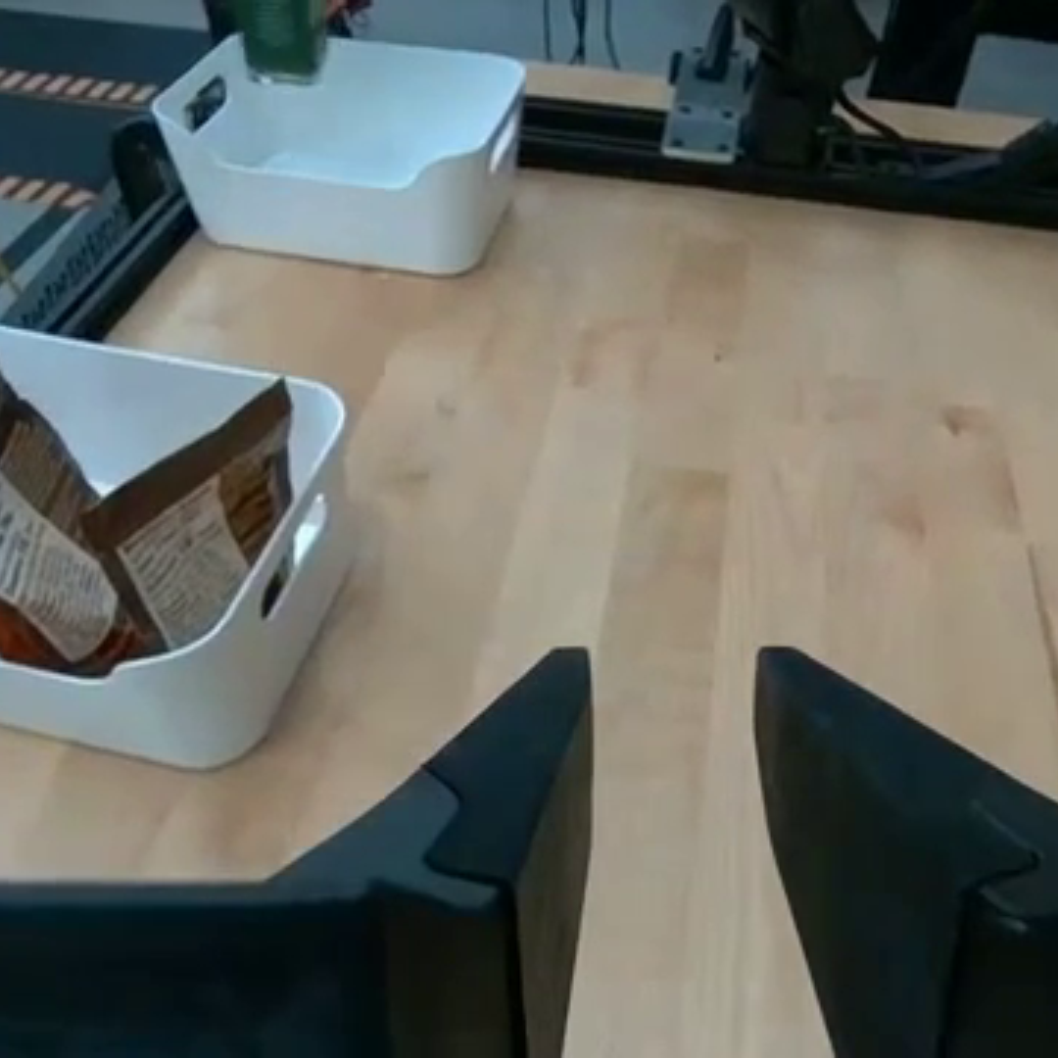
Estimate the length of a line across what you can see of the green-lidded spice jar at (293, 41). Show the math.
Real span ≈ 4.4 cm
Endpoints: (245, 41), (324, 41)
Span in the image = 324 - 245 = 79 px
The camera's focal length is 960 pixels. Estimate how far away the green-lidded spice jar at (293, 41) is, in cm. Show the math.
Distance = focal length * real span / span in the image = 960 * 4.4 / 79 = 53.5 cm
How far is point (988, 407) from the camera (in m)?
0.513
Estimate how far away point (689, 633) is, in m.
0.401
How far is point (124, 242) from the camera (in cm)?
55.0
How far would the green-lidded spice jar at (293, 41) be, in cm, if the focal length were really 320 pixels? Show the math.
Distance = focal length * real span / span in the image = 320 * 4.4 / 79 = 17.8 cm
